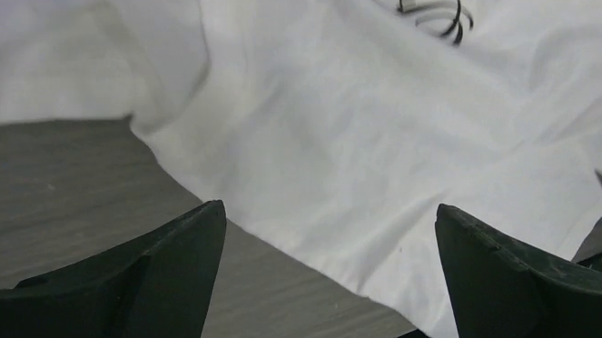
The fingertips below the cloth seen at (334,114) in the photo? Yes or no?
Yes

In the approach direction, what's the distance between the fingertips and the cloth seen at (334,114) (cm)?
10.4 centimeters

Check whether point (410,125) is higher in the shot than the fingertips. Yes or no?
Yes

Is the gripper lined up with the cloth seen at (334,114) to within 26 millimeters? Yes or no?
No

